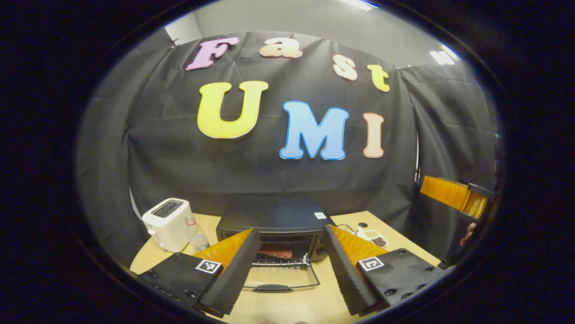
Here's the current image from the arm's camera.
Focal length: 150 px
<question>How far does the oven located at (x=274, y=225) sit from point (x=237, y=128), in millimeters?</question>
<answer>Roughly 491 mm.</answer>
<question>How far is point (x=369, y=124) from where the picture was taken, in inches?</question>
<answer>Roughly 28.3 in.</answer>
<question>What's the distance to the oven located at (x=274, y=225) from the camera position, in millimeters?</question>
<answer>Roughly 372 mm.</answer>
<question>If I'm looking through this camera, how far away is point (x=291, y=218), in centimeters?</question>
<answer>Roughly 41.7 cm.</answer>
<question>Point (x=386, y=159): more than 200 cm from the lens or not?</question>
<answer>No.</answer>
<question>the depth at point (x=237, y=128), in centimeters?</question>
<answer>Roughly 61.0 cm.</answer>
